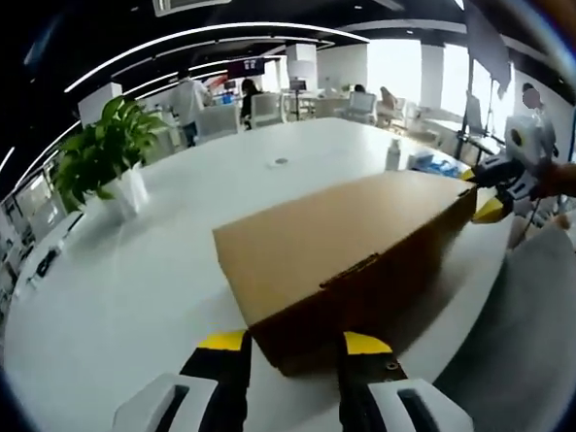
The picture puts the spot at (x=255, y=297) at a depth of 0.098 m.
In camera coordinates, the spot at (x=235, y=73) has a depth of 2.520 m.
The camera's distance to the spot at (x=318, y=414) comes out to 0.125 m.
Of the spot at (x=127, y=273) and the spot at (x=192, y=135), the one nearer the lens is the spot at (x=127, y=273).
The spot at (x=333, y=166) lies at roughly 0.558 m from the camera.
